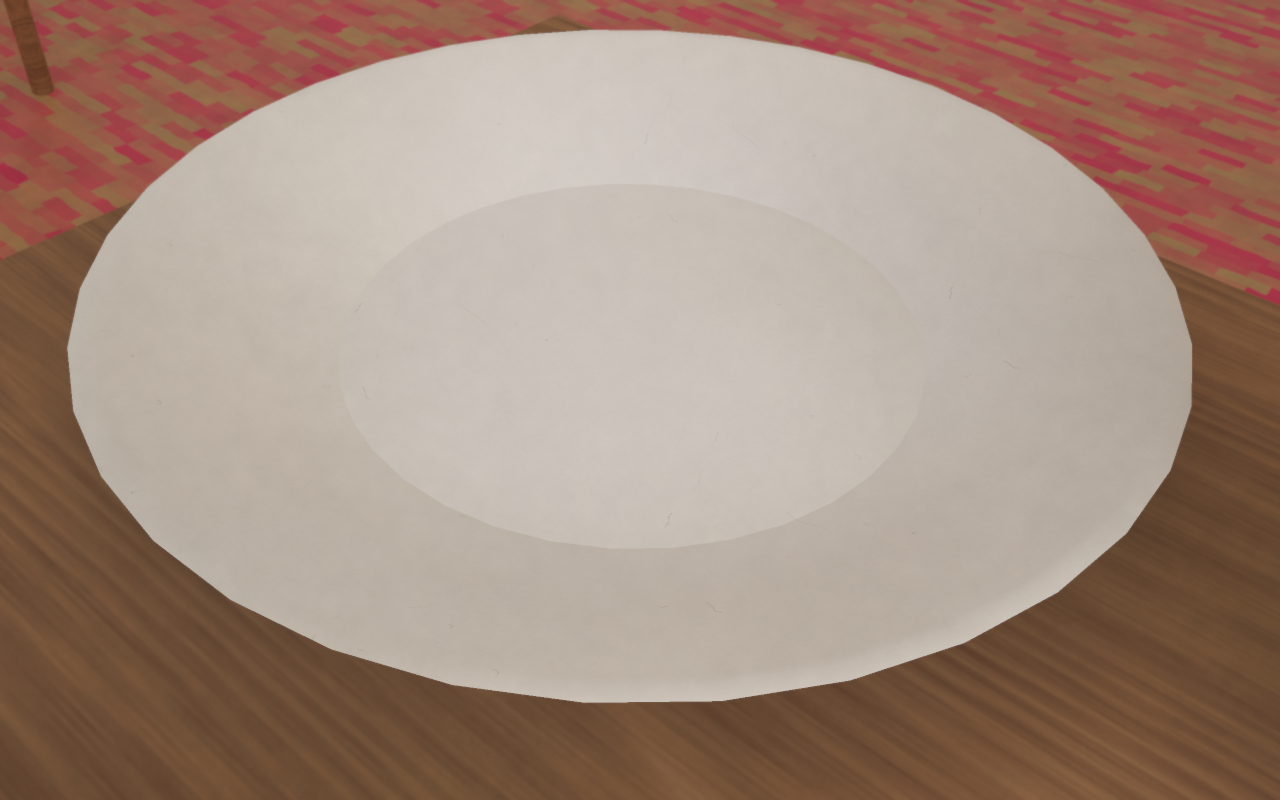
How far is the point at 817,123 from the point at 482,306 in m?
0.088

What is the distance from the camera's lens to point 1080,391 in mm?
208

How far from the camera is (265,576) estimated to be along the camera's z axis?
0.169 meters

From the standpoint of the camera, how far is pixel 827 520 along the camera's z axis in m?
0.198

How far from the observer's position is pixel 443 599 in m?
0.173

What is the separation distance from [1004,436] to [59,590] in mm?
147

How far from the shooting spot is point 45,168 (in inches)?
61.10

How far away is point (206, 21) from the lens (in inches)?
73.70

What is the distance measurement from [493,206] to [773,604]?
0.125 meters

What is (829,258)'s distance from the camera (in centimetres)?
25.5

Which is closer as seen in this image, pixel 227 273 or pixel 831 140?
pixel 227 273

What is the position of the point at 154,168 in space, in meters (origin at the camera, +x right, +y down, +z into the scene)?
(-0.588, -0.280, 1.557)

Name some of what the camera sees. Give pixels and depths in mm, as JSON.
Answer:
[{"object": "plate", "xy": [630, 366], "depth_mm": 228}]

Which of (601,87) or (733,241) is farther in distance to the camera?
(601,87)

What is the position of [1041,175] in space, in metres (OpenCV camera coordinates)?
(0.079, -0.044, 0.252)

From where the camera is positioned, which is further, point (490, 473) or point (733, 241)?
point (733, 241)

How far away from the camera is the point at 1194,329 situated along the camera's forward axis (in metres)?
0.246

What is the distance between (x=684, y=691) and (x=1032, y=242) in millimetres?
128
